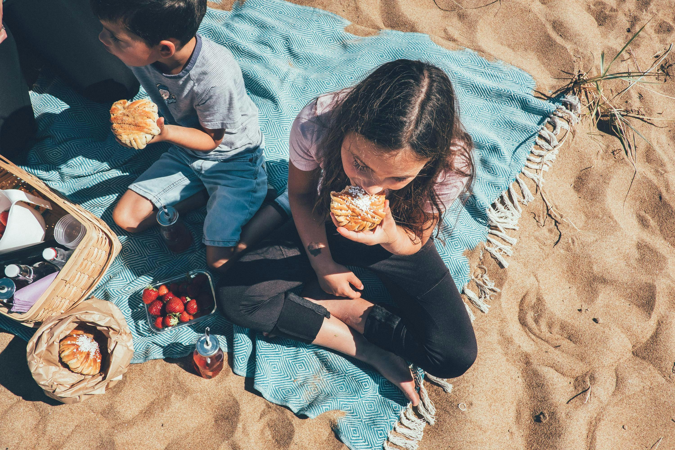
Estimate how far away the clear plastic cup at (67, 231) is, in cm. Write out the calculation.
Edge pixels: (76, 219), (59, 244)
True span ≈ 17.3 cm
Span in the image = √((76 − 59)² + (244 − 219)²) = 30 px
Focal length ≈ 410 px
Depth = focal length × true span ÷ span in the image = 410 × 17.3 ÷ 30 = 236.4 cm
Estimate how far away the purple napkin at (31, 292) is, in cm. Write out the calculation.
Edge pixels: (56, 271), (20, 312)
True span ≈ 29.3 cm
Span in the image = √((56 − 20)² + (312 − 271)²) = 55 px
Depth = focal length × true span ÷ span in the image = 410 × 29.3 ÷ 55 = 218.4 cm
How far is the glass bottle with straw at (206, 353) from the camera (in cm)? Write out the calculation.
Edge pixels: (207, 327), (207, 379)
True span ≈ 30.7 cm
Span in the image = 379 − 327 = 52 px
Depth = focal length × true span ÷ span in the image = 410 × 30.7 ÷ 52 = 242.1 cm
